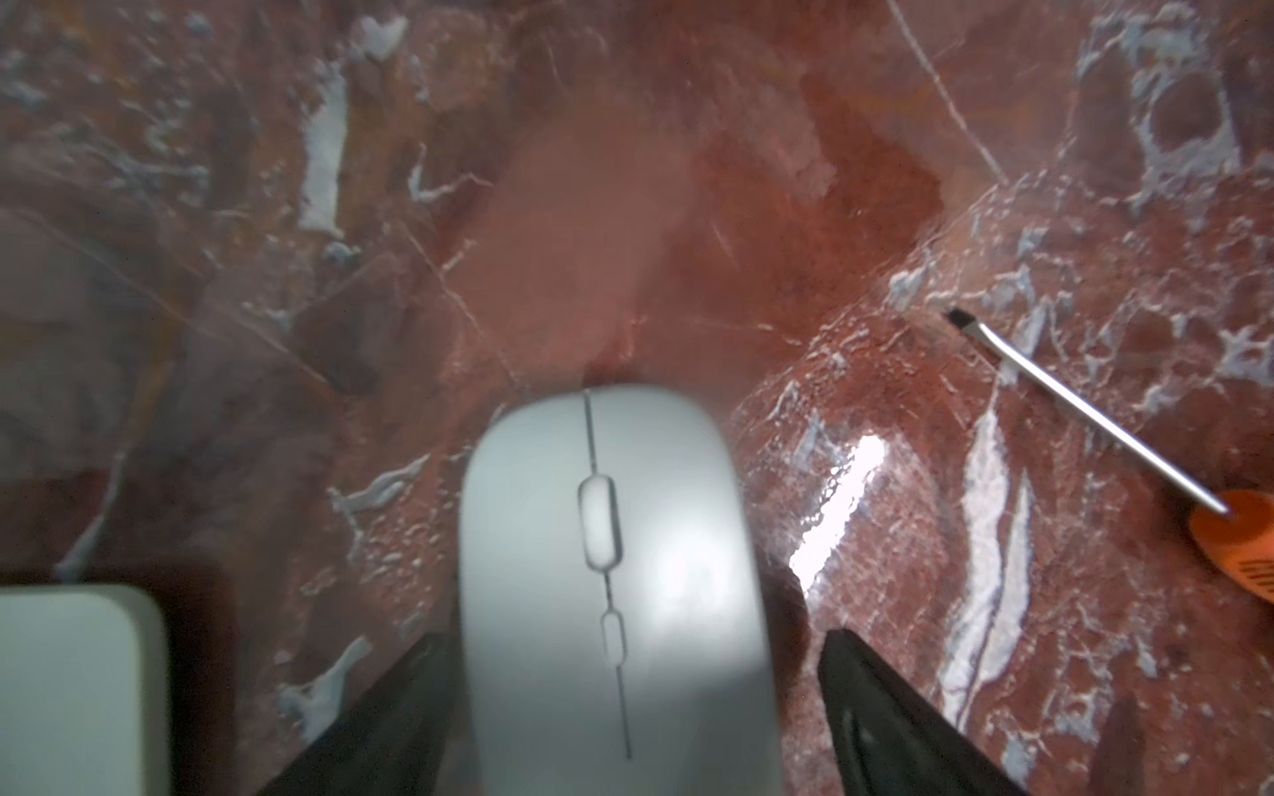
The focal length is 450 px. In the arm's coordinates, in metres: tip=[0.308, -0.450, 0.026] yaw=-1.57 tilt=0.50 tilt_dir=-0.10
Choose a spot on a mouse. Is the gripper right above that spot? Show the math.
Mouse: pixel (617, 645)
Going straight down, the gripper lands at: (637, 646)
Gap right in the picture ≈ -0.004 m
Gap up in the picture ≈ 0.006 m
Picture right, in the arm's axes = (cos(yaw), sin(yaw)) = (cos(-1.57), sin(-1.57)) = (0.001, -1.000)
Picture up, in the arm's axes = (-sin(yaw), cos(yaw)) = (1.000, 0.001)
Move = gap right × picture right + gap up × picture up = -0.004 × (0.001, -1.000) + 0.006 × (1.000, 0.001) = (0.006, 0.004) m
Goal = tip + move = (0.308, -0.450) + (0.006, 0.004) = (0.314, -0.446) m
Length of the move = √(0.006² + 0.004²) = 0.007 m
Lined up (within 0.02 m)? 0.007 < 0.02, so yes
